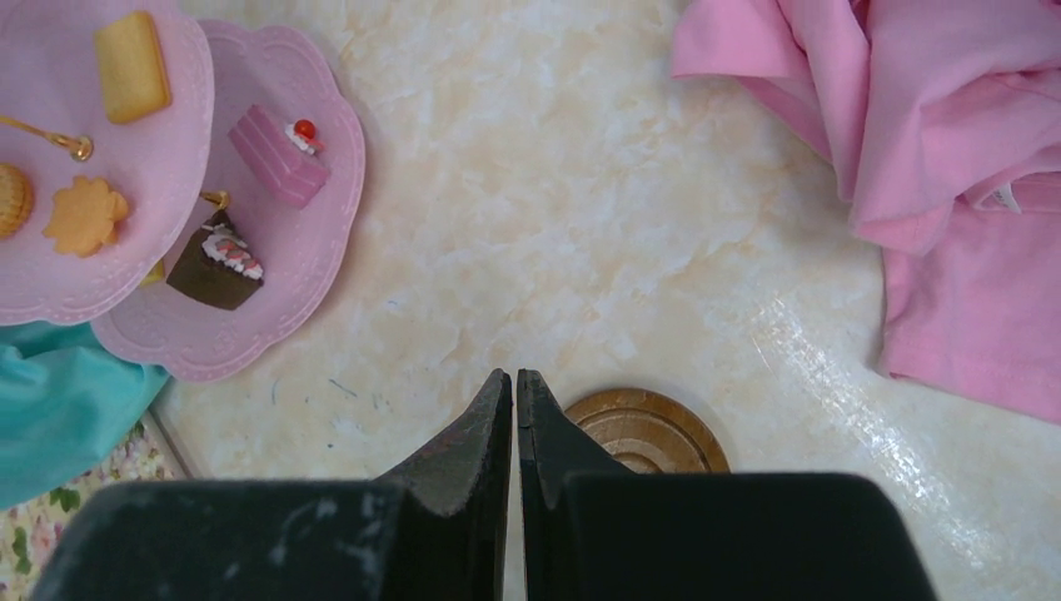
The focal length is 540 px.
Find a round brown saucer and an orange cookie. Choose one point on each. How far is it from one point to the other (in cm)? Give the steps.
Round brown saucer: at (653, 435), depth ≈ 29.1 cm
Orange cookie: at (90, 209), depth ≈ 27.5 cm
Offset in the image plane ≈ 31.6 cm
Depth offset = 29.1 - 27.5 = 1.6 cm
Distance = √(offset in the image plane² + depth offset²) = √(31.6² + 1.6²) = 31.6 cm
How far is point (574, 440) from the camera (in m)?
0.09
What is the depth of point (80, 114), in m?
0.30
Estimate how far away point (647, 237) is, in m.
0.31
